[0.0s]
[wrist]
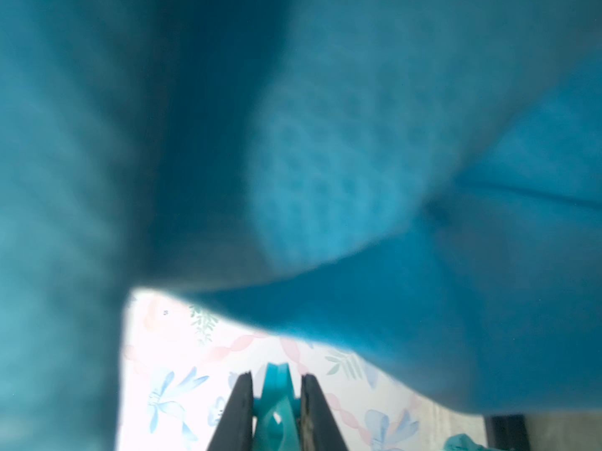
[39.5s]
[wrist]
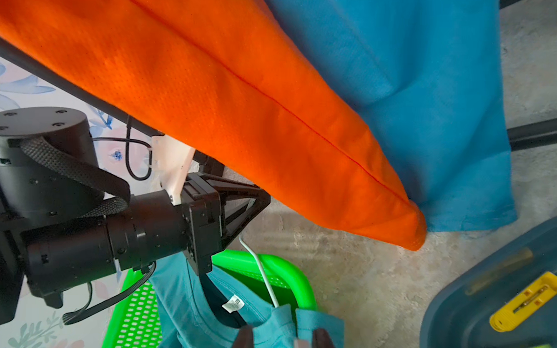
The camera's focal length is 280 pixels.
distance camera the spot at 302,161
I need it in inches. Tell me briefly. The depth is 6.5 inches.
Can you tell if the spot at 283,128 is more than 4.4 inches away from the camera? yes
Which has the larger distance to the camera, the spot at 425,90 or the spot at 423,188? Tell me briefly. The spot at 423,188 is further.
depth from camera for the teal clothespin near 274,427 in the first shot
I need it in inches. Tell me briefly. Close to 3.2 inches.
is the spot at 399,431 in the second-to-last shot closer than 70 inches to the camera yes
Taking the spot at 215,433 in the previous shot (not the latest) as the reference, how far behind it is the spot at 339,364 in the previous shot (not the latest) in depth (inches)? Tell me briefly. My estimate is 29.1 inches.
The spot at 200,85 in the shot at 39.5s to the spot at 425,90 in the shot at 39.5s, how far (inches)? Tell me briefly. Roughly 5.3 inches in a straight line.
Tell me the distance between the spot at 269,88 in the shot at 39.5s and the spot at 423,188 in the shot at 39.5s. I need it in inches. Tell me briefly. 7.3 inches
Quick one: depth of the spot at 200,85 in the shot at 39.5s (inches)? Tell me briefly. I'd estimate 4.5 inches.
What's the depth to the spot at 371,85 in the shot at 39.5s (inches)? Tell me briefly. The spot at 371,85 in the shot at 39.5s sits about 6.8 inches away.
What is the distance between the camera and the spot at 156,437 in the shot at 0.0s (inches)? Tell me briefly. The spot at 156,437 in the shot at 0.0s sits about 26.0 inches away.
